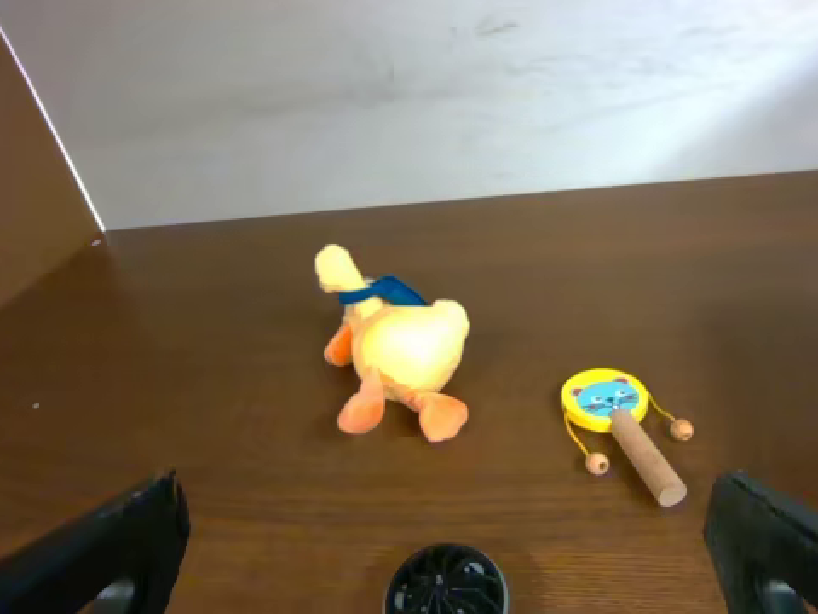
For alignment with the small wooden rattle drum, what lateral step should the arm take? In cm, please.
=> right by 9.2 cm
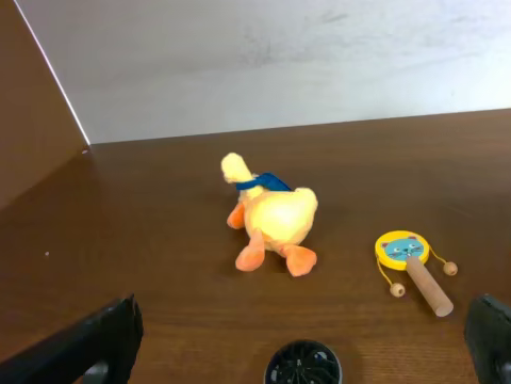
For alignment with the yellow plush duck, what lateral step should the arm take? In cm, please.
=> left by 3.0 cm
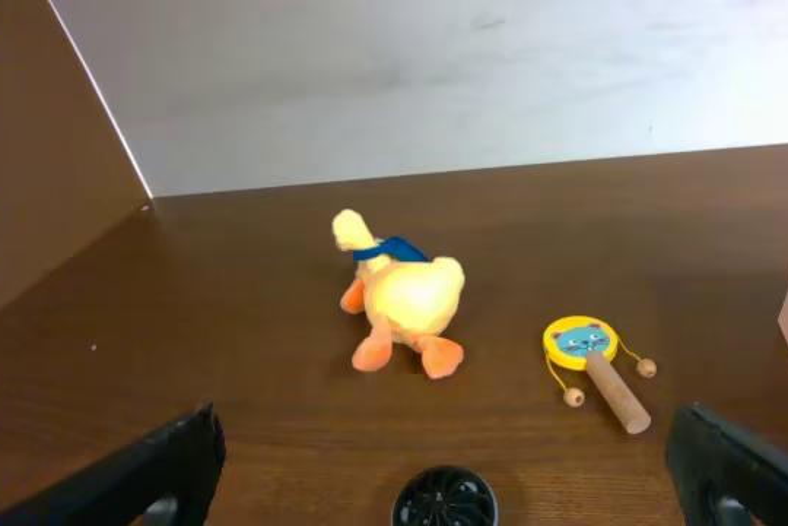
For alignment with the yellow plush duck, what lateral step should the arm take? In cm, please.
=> left by 3.0 cm
